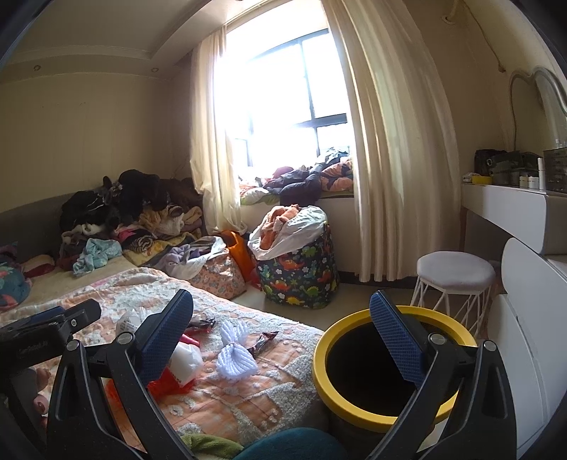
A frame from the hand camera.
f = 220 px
The depth of the spot at (146, 233) is 5.2 feet.
The distance from the camera to the spot at (271, 393) comes out to 0.8 feet.
The camera is separated from the spot at (200, 97) by 5.8 feet.
Taking depth into account, the spot at (411, 213) and the spot at (271, 393) are 4.1 feet apart.
By my estimate, the spot at (411, 213) is 3.8 feet from the camera.
Depth comparison of the spot at (204, 115) and the spot at (260, 153): the farther is the spot at (260, 153).
The Euclidean distance from the spot at (260, 153) to the spot at (204, 115) measures 3.1 feet.
